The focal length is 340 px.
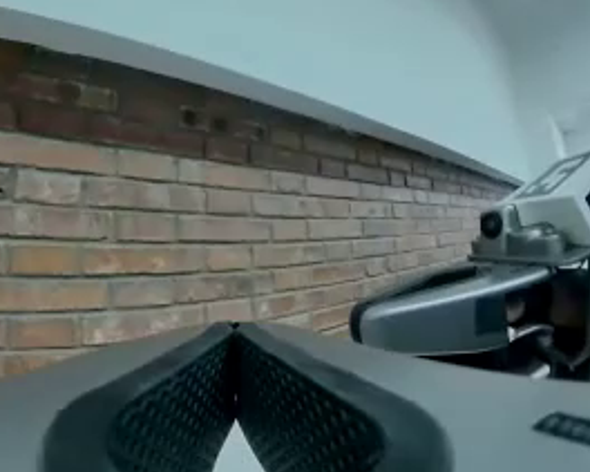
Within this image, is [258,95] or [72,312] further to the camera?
[258,95]

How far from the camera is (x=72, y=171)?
0.486 metres

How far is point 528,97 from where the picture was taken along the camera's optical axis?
9.129ft

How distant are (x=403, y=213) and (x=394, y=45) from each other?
600 millimetres

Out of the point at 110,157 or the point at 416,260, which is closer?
the point at 110,157

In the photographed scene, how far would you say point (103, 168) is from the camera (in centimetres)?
52.4

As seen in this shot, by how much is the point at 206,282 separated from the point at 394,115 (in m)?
0.727

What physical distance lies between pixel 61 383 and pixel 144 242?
0.558 meters

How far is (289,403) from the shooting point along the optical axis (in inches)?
3.66

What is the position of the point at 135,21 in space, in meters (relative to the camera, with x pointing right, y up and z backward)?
(-0.249, 0.335, -0.418)

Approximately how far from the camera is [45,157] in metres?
0.452

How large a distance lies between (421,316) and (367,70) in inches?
35.00

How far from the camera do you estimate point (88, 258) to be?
0.511 meters

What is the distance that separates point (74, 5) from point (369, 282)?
3.389ft

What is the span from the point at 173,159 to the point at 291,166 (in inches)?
12.93

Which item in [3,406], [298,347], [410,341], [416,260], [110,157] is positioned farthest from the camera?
[416,260]

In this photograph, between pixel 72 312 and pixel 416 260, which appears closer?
pixel 72 312

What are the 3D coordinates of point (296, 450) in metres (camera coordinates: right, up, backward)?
(0.002, -0.060, -0.091)

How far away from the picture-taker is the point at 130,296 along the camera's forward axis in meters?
0.565

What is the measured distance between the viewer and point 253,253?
2.504ft

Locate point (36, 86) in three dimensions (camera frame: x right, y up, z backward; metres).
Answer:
(-0.437, 0.240, -0.427)

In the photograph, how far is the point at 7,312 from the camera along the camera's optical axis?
1.376ft

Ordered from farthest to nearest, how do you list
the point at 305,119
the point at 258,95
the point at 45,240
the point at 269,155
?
the point at 305,119 > the point at 269,155 > the point at 258,95 > the point at 45,240
